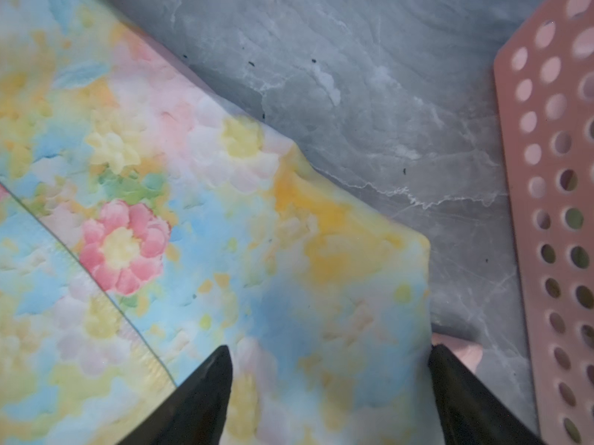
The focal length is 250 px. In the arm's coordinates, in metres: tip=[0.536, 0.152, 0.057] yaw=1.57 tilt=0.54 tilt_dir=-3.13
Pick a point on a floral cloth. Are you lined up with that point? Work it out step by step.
Floral cloth: pixel (172, 240)
Spot straight below the gripper: (329, 323)
Gap right in the image ≈ -0.078 m
Gap up in the image ≈ 0.042 m
Image right, in the arm's axes = (cos(yaw), sin(yaw)) = (cos(1.57), sin(1.57)) = (0.001, 1.000)
Image up, in the arm's axes = (-sin(yaw), cos(yaw)) = (-1.000, 0.001)
Move = gap right × image right + gap up × image up = -0.078 × (0.001, 1.000) + 0.042 × (-1.000, 0.001) = (-0.042, -0.078) m
Target = tip + move = (0.536, 0.152) + (-0.042, -0.078) = (0.494, 0.074) m
Length of the move = √((-0.042)² + (-0.078)²) = 0.089 m
Lined up (within 0.02 m)? 0.089 ≥ 0.02, so no
